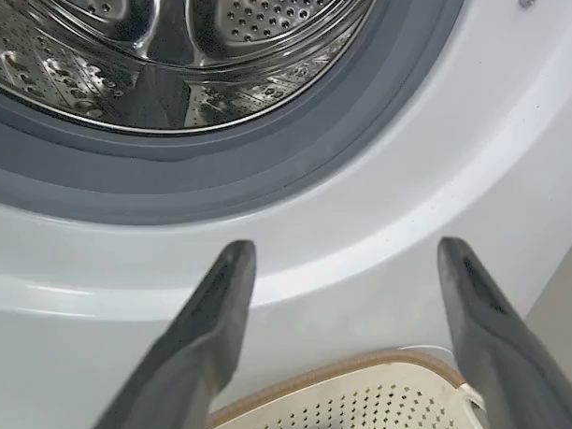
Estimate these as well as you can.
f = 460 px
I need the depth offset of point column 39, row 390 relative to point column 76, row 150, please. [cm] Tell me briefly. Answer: Point column 39, row 390 sits 8.7 centimetres further back.
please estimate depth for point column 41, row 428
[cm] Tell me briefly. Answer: It's about 48.0 centimetres away.
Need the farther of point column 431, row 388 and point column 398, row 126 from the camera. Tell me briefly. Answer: It would be point column 431, row 388.
